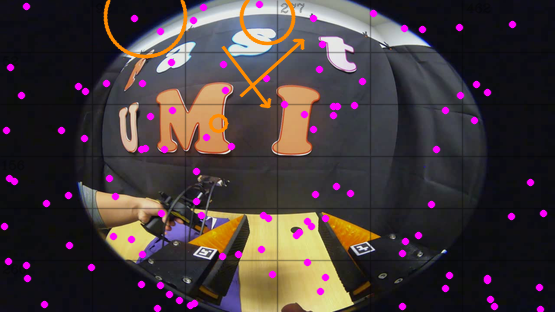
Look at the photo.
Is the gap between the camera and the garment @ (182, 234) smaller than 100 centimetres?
yes
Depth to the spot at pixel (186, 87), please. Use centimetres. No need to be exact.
Around 39 centimetres.
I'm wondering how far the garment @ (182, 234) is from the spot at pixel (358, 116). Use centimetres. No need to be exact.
~99 centimetres
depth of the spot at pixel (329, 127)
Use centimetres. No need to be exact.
About 53 centimetres from the camera.
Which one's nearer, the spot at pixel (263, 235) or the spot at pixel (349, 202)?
The spot at pixel (263, 235) is closest.
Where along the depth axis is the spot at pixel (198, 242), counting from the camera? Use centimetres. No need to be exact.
8 centimetres.
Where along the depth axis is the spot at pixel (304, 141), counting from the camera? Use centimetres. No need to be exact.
It's 54 centimetres away.
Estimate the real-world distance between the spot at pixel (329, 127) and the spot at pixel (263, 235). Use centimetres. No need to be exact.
Around 59 centimetres.
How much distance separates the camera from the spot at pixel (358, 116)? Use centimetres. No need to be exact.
Around 53 centimetres.
